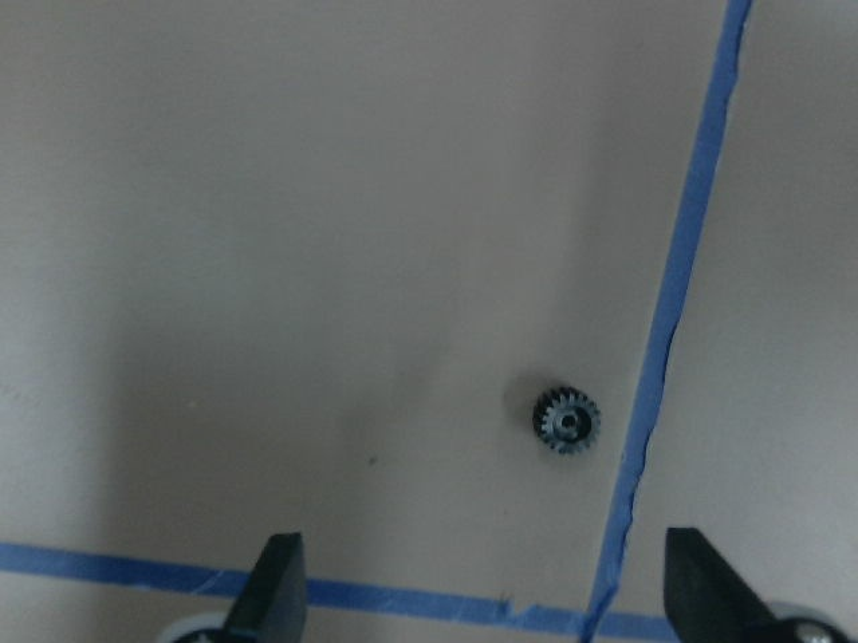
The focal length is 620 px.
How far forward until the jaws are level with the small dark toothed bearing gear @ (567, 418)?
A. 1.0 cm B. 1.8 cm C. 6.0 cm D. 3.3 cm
C
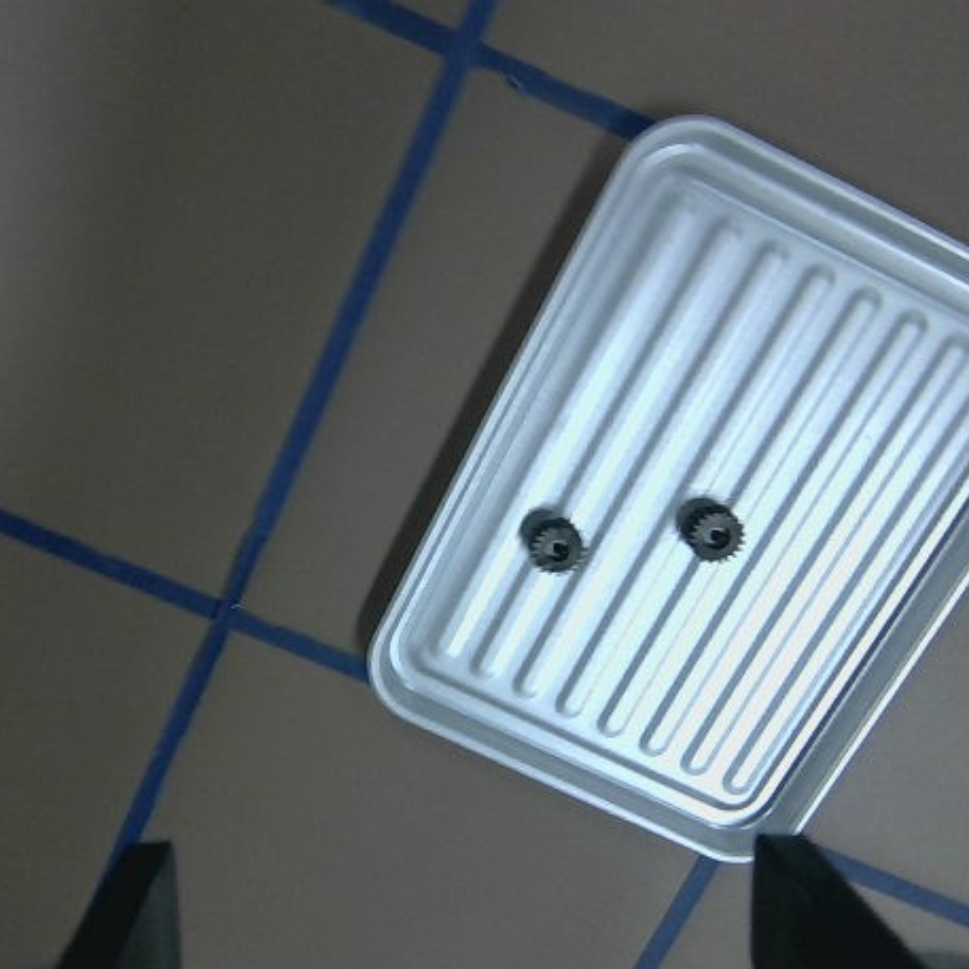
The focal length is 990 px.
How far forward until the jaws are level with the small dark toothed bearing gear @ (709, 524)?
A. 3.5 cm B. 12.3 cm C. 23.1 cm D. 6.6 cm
C
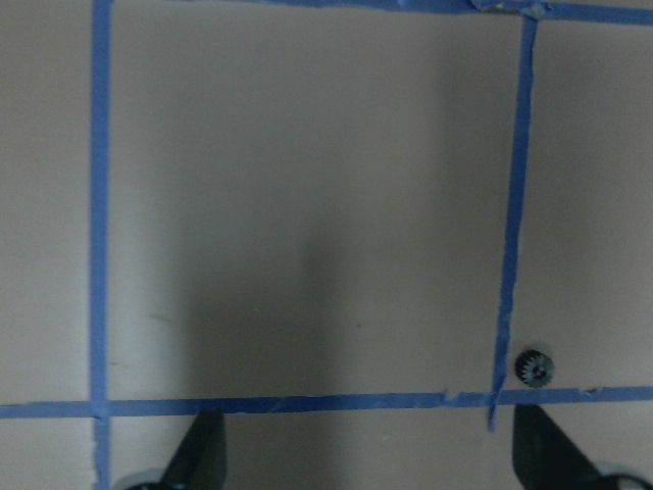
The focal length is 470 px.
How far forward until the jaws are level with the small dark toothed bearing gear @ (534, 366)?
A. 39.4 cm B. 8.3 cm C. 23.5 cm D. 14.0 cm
D
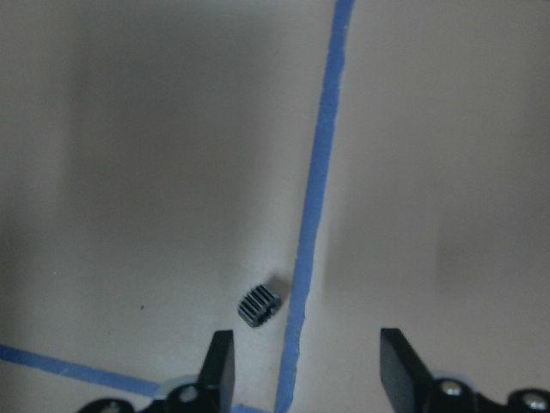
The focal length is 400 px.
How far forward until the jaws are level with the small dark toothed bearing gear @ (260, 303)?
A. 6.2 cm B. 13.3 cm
A
